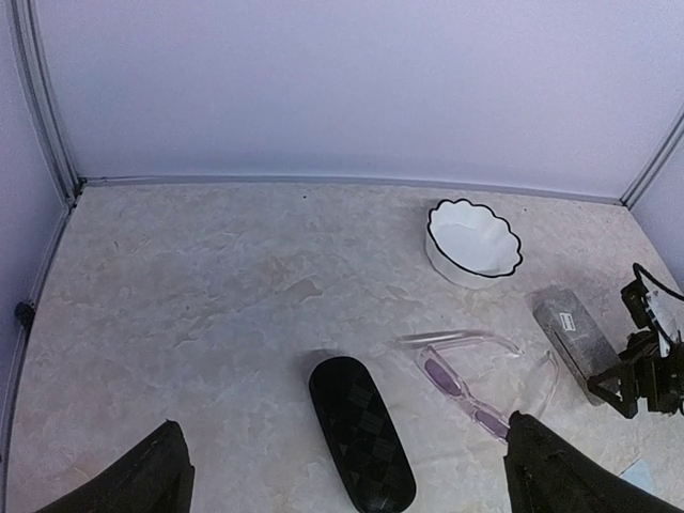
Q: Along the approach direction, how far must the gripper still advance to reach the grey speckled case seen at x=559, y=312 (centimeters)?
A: Approx. 29.3 centimeters.
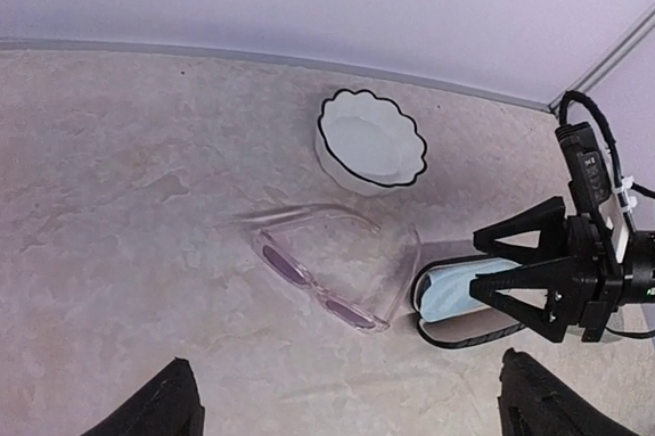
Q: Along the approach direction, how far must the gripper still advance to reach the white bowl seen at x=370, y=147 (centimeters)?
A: Approx. 40.6 centimeters.
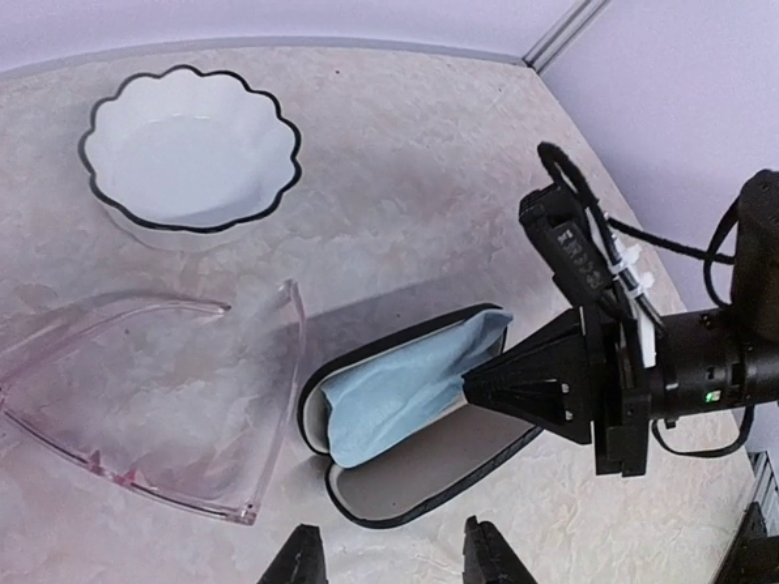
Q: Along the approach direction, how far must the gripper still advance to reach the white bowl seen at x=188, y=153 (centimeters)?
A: Approx. 24.3 centimeters.
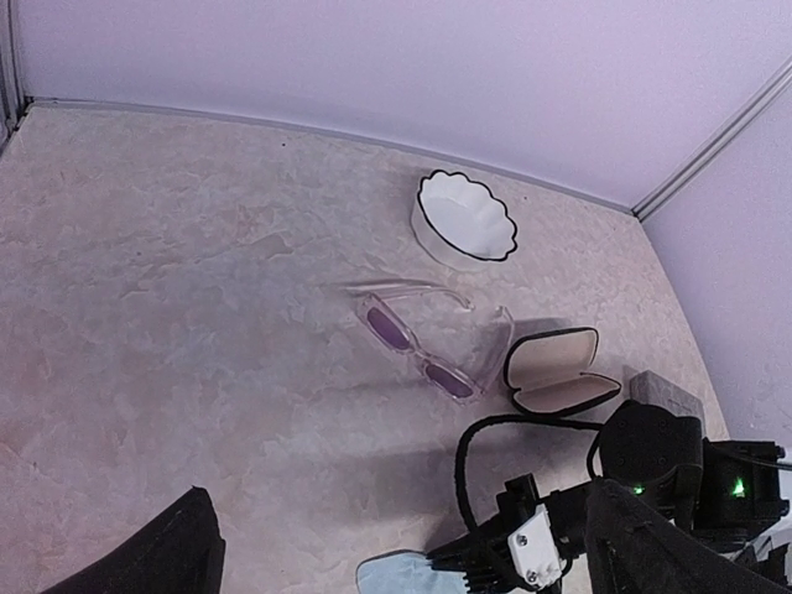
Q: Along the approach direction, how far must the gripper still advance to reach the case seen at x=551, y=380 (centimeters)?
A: Approx. 33.2 centimeters.
